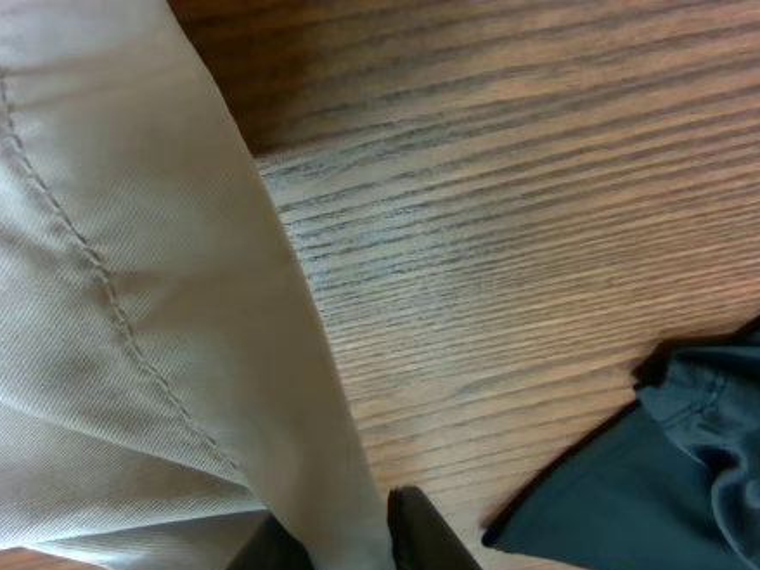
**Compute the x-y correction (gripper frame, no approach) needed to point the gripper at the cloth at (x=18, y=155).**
In the gripper's own frame, pointing the fingers straight at the cloth at (x=18, y=155) calls for a shift of 7.9 cm to the left and 5.0 cm up.

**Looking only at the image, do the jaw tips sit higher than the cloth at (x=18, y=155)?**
No.

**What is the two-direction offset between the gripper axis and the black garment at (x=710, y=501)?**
To line the gripper up with the black garment at (x=710, y=501) in its own frame, it should move 14.7 cm to the right and 9.7 cm down.

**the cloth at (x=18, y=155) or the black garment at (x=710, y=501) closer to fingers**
Between the black garment at (x=710, y=501) and the cloth at (x=18, y=155), the end-of-arm tool is nearest to the cloth.

